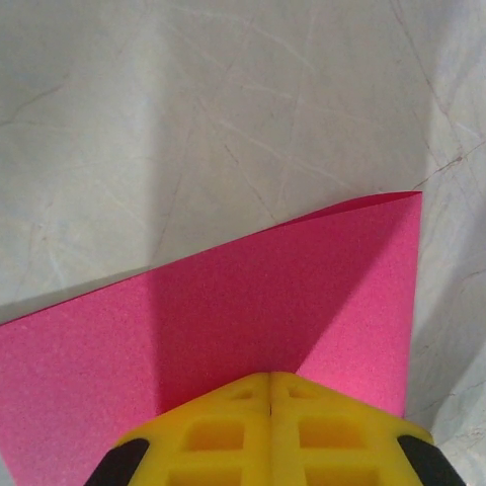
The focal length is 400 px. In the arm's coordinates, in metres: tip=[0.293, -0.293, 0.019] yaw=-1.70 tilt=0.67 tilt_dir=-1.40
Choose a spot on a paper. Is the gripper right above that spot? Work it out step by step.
Paper: pixel (252, 304)
Going straight down, the gripper lands at: (266, 391)
Gap right in the image ≈ -0.004 m
Gap up in the image ≈ 0.025 m
Image right, in the arm's axes = (cos(yaw), sin(yaw)) = (cos(-1.70), sin(-1.70)) = (-0.129, -0.992)
Image up, in the arm's axes = (-sin(yaw), cos(yaw)) = (0.992, -0.129)
Move = gap right · image right + gap up · image up = -0.004 · (-0.129, -0.992) + 0.025 · (0.992, -0.129) = (0.025, 0.001) m
Goal = tip + move = (0.293, -0.293) + (0.025, 0.001) = (0.318, -0.292) m
Distance to move = √(0.025² + 0.001²) = 0.025 m
Lined up (within 0.02 m)? 0.025 ≥ 0.02, so no
